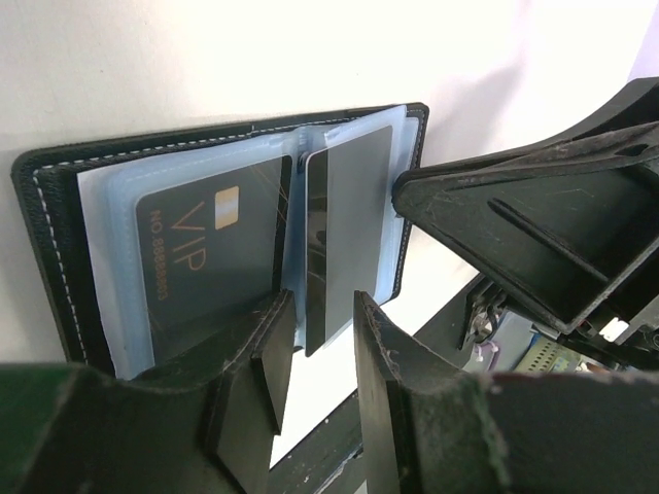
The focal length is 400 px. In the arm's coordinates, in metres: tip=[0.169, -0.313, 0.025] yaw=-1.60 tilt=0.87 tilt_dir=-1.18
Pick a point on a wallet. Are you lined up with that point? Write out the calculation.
Wallet: at (163, 232)
Going straight down, the gripper lands at: (308, 286)
Offset right in the picture ≈ -0.047 m
Offset up in the picture ≈ 0.045 m
Picture right, in the arm's axes = (cos(yaw), sin(yaw)) = (cos(-1.60), sin(-1.60)) = (-0.029, -1.000)
Picture up, in the arm's axes = (-sin(yaw), cos(yaw)) = (1.000, -0.029)
Move = offset right × picture right + offset up × picture up = -0.047 × (-0.029, -1.000) + 0.045 × (1.000, -0.029) = (0.046, 0.046) m
Goal = tip + move = (0.169, -0.313) + (0.046, 0.046) = (0.215, -0.267) m
Length of the move = √(0.046² + 0.046²) = 0.065 m
Lined up (within 0.02 m)? 0.065 ≥ 0.02, so no
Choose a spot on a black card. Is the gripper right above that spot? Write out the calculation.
Black card: at (213, 231)
Going straight down, the gripper lands at: (308, 286)
Offset right in the picture ≈ -0.034 m
Offset up in the picture ≈ 0.039 m
Picture right, in the arm's axes = (cos(yaw), sin(yaw)) = (cos(-1.60), sin(-1.60)) = (-0.029, -1.000)
Picture up, in the arm's axes = (-sin(yaw), cos(yaw)) = (1.000, -0.029)
Move = offset right × picture right + offset up × picture up = -0.034 × (-0.029, -1.000) + 0.039 × (1.000, -0.029) = (0.040, 0.033) m
Goal = tip + move = (0.169, -0.313) + (0.040, 0.033) = (0.209, -0.280) m
Length of the move = √(0.040² + 0.033²) = 0.052 m
Lined up (within 0.02 m)? 0.052 ≥ 0.02, so no
